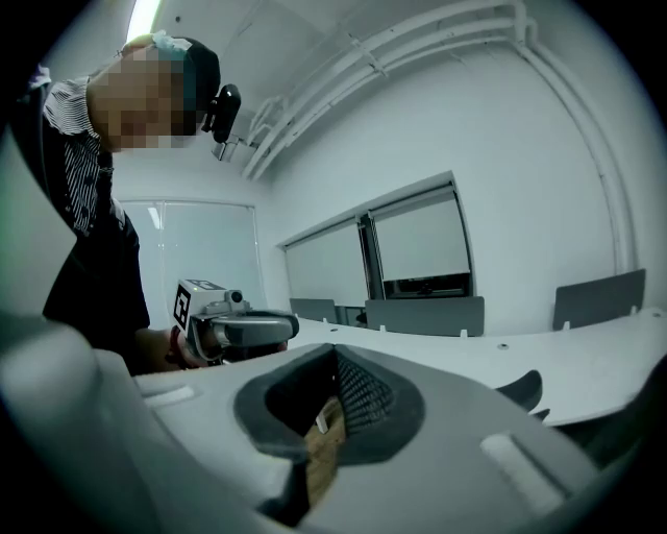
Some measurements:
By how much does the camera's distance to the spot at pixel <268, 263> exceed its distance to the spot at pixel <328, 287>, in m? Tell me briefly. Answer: 0.36 m more distance.
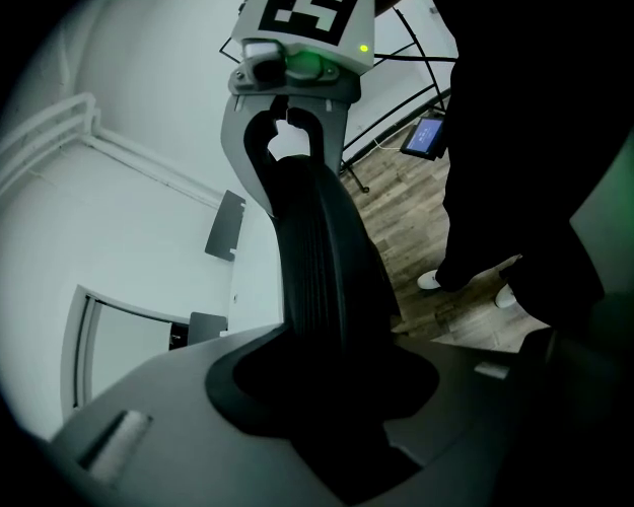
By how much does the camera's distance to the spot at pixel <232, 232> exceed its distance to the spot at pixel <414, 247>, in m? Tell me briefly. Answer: 0.27 m more distance.
